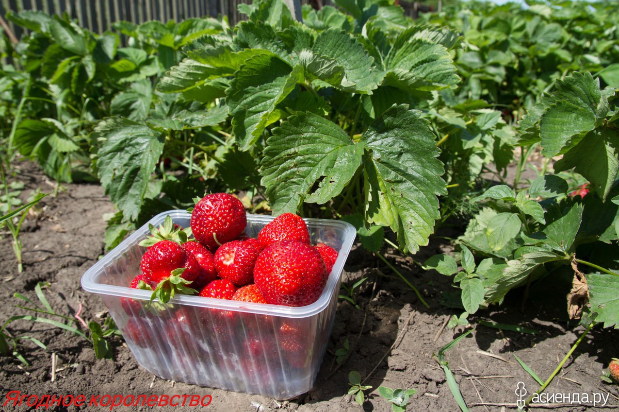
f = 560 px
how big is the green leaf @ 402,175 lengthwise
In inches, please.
close to 4.0in
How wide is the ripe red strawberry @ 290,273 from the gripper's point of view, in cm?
My estimate is 4.3cm.
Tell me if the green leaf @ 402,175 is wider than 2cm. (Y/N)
Y
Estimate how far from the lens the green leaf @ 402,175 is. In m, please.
Its depth is about 0.392m.
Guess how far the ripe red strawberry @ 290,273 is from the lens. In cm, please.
Roughly 32.1cm.
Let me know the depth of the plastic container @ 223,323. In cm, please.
Depth: 33.5cm.
